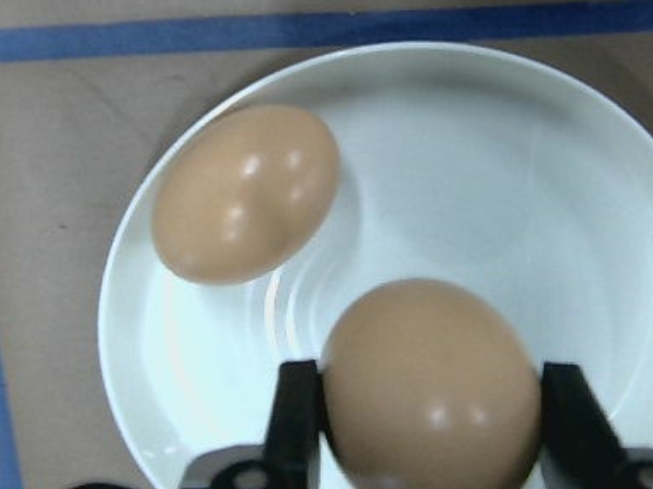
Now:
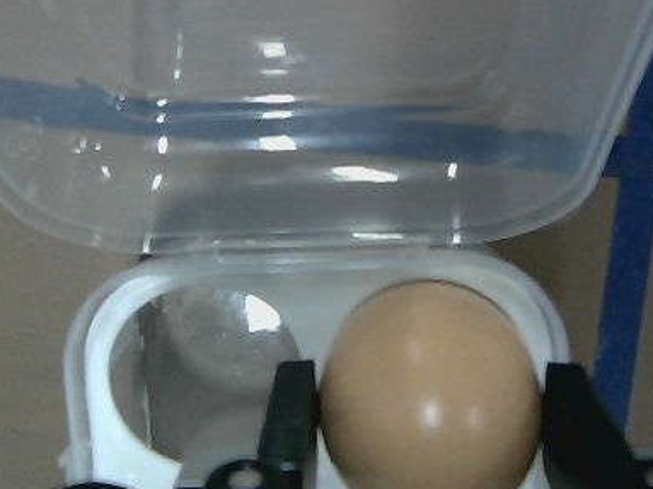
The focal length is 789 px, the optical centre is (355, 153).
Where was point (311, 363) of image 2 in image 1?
on the gripper
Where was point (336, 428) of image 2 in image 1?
moved
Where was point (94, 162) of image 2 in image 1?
out of view
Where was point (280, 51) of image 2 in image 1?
out of view
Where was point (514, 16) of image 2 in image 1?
out of view
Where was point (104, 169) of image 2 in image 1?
out of view
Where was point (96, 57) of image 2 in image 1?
out of view
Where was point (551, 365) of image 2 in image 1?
on the gripper
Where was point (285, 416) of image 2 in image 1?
on the gripper
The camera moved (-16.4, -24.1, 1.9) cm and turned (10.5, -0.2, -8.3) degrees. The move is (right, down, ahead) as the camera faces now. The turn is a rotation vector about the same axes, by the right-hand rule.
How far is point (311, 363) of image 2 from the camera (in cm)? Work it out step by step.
In image 1: it moves with the camera, so can't triangulate
Estimated depth: about 14.8 cm
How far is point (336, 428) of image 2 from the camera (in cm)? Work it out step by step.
In image 1: it moved, so can't triangulate
Estimated depth: about 14.1 cm
